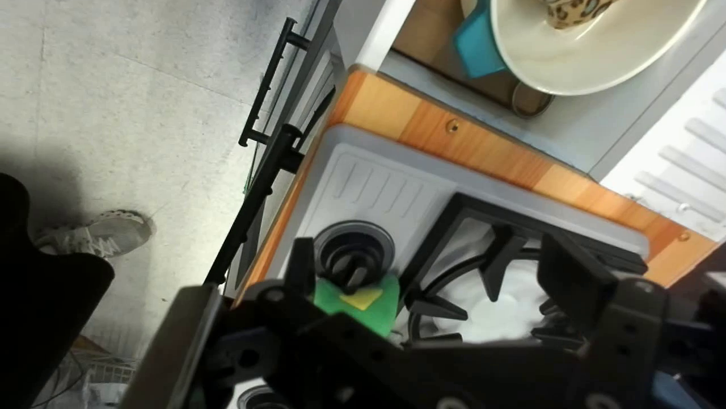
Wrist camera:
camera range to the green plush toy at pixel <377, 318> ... 22.3 cm
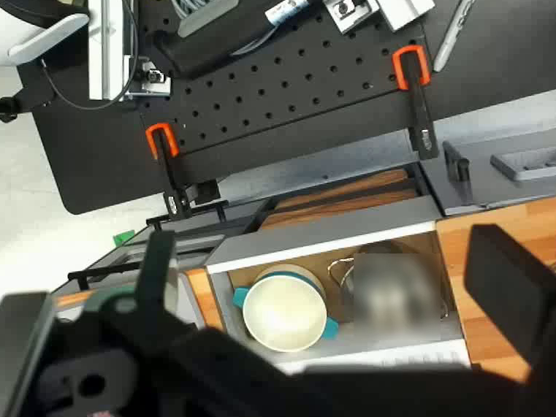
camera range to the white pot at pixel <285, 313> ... 84.8 cm
